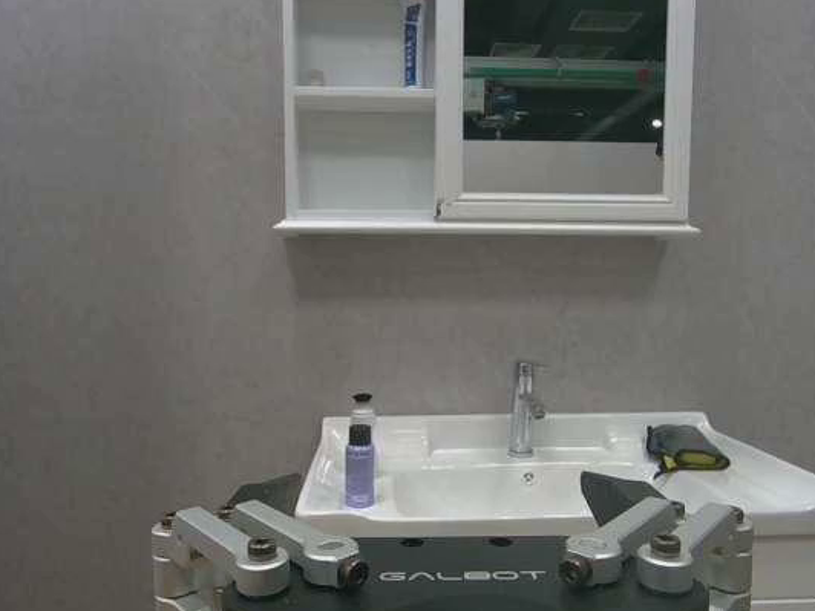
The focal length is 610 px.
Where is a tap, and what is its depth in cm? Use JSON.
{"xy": [526, 406], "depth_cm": 115.9}
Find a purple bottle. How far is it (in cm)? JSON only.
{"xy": [359, 454], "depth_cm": 89.2}
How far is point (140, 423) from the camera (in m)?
1.207
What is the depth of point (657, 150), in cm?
113.1
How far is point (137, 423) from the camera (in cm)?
120.6
